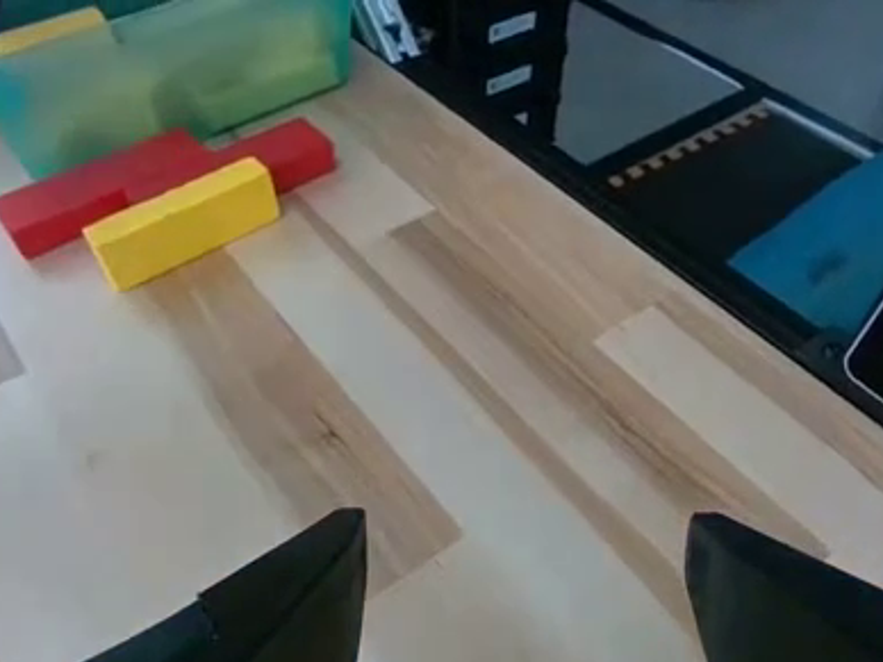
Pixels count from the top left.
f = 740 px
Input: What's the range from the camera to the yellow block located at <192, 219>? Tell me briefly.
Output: Approximately 29.6 cm.
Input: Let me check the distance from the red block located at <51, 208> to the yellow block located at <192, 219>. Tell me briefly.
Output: Close to 6.5 cm.
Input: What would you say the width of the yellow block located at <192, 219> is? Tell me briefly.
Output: 2.6 cm wide.
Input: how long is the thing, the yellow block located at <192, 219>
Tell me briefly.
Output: I'd put the yellow block located at <192, 219> at 7.4 cm.
